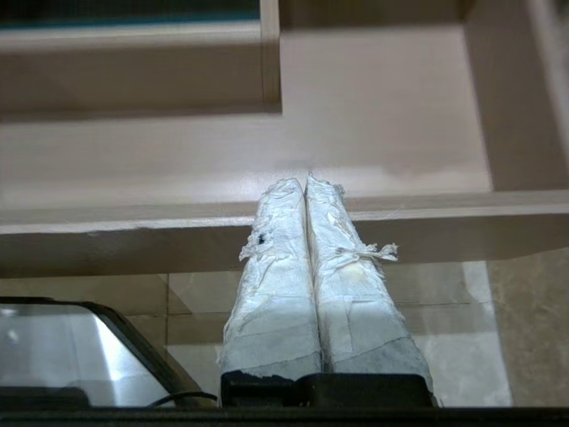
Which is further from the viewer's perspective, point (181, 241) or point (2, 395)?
point (2, 395)

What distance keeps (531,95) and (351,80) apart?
19.9cm

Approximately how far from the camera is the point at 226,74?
0.412 meters

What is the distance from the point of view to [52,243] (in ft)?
0.827

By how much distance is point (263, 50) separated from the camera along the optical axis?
378 millimetres

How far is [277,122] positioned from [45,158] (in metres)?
0.284

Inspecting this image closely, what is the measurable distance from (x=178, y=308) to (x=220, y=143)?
328mm

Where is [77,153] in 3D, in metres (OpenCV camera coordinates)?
(-0.251, -0.072, 0.449)

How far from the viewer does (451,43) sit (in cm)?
50.8

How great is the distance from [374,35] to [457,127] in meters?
0.164

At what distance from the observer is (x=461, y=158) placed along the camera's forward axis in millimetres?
466

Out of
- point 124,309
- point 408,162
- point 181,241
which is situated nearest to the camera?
point 181,241

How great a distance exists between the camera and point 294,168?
455 millimetres

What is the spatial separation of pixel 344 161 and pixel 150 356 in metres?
0.326

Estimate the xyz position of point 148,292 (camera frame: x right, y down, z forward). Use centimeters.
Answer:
(-23.8, 13.7, 65.3)

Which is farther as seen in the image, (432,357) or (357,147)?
(432,357)

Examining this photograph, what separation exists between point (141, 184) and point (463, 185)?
1.248 ft

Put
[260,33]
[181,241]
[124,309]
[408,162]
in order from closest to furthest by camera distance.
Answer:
[181,241] < [260,33] < [408,162] < [124,309]

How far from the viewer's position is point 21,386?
392mm

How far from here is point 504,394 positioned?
0.650 metres

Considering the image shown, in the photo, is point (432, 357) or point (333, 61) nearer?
point (333, 61)

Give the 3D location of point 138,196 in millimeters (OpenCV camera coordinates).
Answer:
(-172, -21, 440)

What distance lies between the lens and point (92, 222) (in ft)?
0.738
